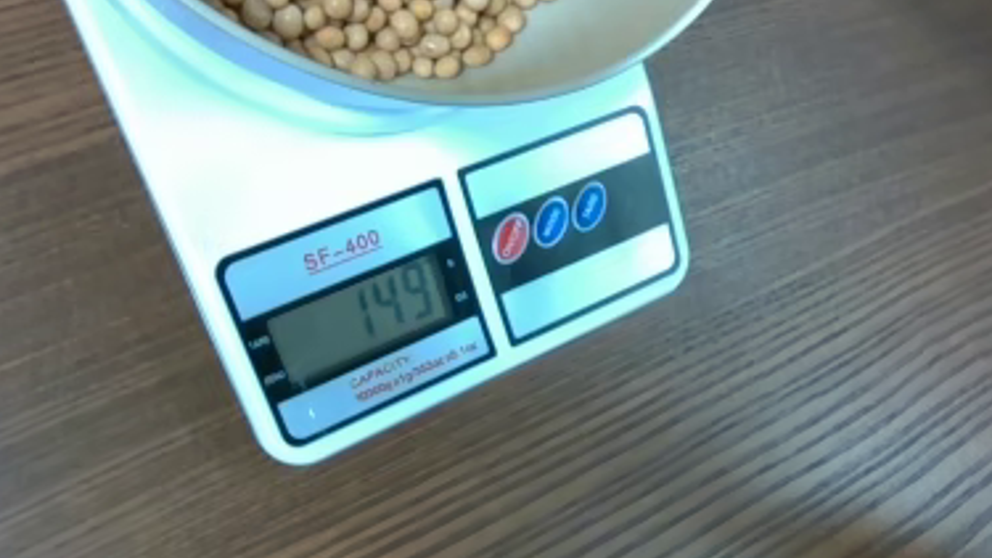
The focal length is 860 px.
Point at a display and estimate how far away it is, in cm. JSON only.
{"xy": [345, 329], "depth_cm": 23.9}
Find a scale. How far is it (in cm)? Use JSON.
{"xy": [413, 241], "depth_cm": 24.3}
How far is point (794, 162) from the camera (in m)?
0.324
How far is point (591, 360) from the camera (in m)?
0.293
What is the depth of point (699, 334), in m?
0.310
